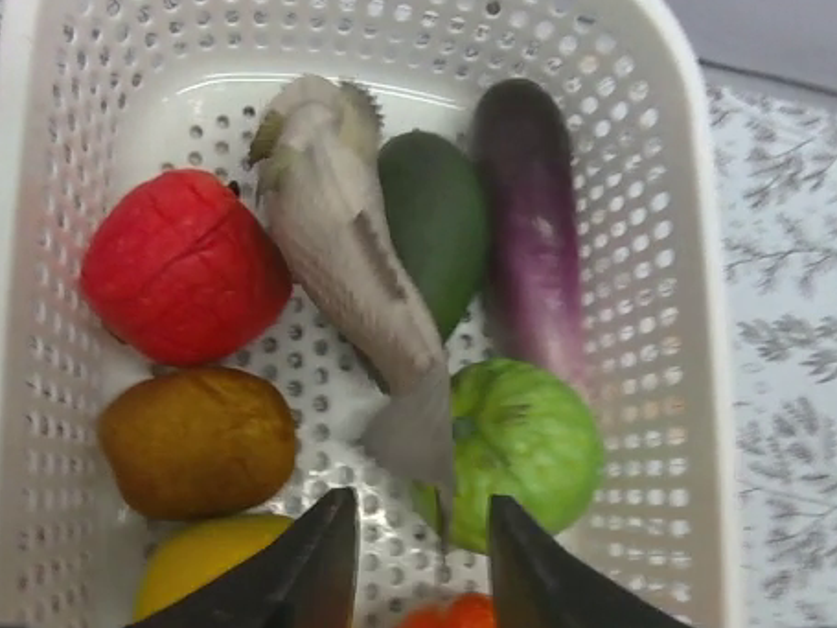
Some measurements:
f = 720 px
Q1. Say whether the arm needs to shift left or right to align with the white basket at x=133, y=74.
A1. left

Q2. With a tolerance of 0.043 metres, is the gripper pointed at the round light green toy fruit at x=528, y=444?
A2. no

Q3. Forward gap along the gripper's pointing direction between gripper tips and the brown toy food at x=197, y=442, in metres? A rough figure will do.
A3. 0.07 metres

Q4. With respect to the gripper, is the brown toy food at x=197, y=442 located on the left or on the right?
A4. left

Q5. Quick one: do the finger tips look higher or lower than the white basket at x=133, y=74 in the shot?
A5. lower

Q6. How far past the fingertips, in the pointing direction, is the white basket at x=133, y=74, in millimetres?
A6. 195 millimetres

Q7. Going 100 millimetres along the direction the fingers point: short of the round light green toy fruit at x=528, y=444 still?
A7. no

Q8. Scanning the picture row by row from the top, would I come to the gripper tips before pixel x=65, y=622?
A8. yes

